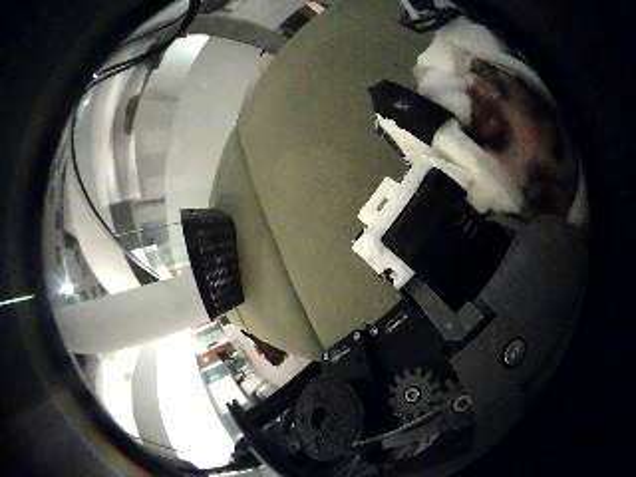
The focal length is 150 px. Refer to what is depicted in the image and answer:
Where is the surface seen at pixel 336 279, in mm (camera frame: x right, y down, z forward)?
(30, 64, 211)

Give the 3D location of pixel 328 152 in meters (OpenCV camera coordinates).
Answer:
(0.017, -0.109, 0.180)

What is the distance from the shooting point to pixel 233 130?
374 millimetres

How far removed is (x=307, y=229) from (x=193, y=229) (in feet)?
0.986

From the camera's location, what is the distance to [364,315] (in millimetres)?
190

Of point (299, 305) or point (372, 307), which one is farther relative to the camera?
point (299, 305)

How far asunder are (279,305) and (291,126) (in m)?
0.378

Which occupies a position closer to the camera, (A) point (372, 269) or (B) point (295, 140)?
(A) point (372, 269)

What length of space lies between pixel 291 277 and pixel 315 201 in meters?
0.158

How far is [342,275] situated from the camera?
0.202m

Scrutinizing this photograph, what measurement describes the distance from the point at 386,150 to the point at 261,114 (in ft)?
0.980

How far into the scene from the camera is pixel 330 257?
21.0cm

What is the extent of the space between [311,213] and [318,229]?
1.05 inches

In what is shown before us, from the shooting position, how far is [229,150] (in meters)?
0.401

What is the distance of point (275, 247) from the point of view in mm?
302

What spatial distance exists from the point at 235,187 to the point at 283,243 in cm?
25.2

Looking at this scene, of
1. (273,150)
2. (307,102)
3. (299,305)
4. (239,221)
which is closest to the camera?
(307,102)

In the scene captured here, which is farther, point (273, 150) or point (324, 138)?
point (273, 150)

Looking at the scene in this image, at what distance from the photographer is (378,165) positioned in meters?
0.144

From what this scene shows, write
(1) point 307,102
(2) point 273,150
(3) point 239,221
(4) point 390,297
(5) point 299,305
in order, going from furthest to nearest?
(3) point 239,221 → (5) point 299,305 → (2) point 273,150 → (1) point 307,102 → (4) point 390,297

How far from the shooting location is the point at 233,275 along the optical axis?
1.428 feet

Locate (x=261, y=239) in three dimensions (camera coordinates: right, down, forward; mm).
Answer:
(-125, 10, 333)

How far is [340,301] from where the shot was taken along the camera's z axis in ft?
0.700
